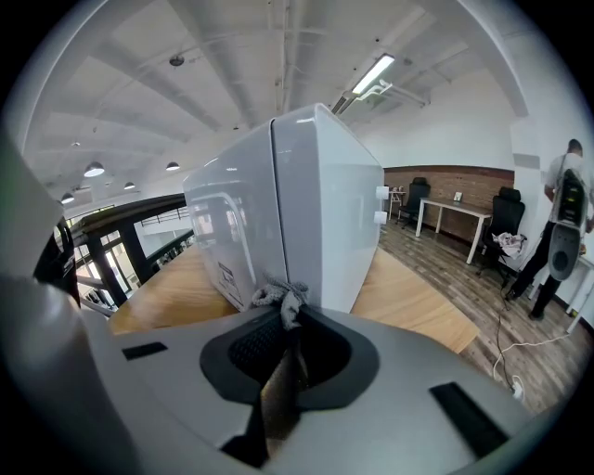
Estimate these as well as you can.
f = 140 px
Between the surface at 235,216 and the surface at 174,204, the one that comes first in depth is the surface at 235,216.
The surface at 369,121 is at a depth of 334.2 cm.
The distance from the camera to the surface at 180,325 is 20.3 cm.
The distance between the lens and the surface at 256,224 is 11.5 cm.
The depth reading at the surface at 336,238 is 10.7 cm.
